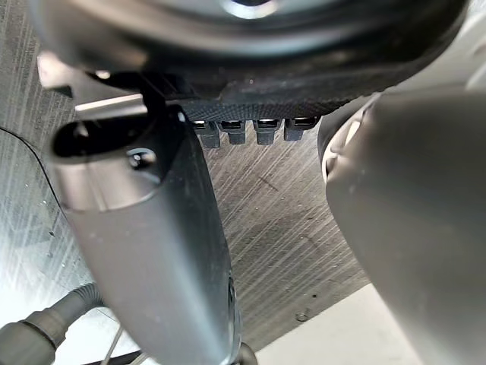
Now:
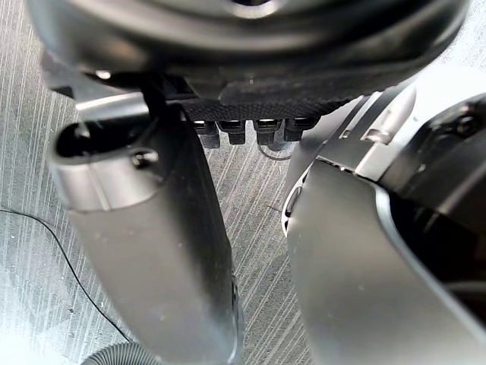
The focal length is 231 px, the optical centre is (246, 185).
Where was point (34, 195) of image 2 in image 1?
[18, 113]
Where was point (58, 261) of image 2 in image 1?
[40, 185]
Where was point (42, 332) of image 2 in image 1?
[20, 248]
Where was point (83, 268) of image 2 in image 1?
hidden
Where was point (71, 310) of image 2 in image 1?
[52, 233]
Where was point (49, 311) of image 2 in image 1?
[29, 230]
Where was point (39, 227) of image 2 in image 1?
[22, 148]
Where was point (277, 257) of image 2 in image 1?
[258, 224]
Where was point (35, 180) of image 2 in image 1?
[20, 97]
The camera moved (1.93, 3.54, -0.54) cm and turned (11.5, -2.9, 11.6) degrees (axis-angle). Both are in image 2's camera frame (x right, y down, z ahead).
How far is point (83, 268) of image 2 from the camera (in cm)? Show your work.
Match in image 1: hidden, so can't triangulate
Depth ≈ 82.7 cm
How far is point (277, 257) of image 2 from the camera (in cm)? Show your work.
Match in image 1: (258, 224)
Lens distortion: small
Corrected for the turn = (258, 224) rotated by (-11.5, 2.9, -11.6) degrees = (284, 269)
Disparity in y = 269 - 257 = 12 px
Pixels from centre = 269 - 185 = 84 px
Depth = (focal length * move down - pixels from centre * move ahead) / disparity = (231 * 3.54 - 84 * (-0.54)) / 12 = (817.74 - (-45.36)) / 12 = 863.1 / 12 = 71.9 cm
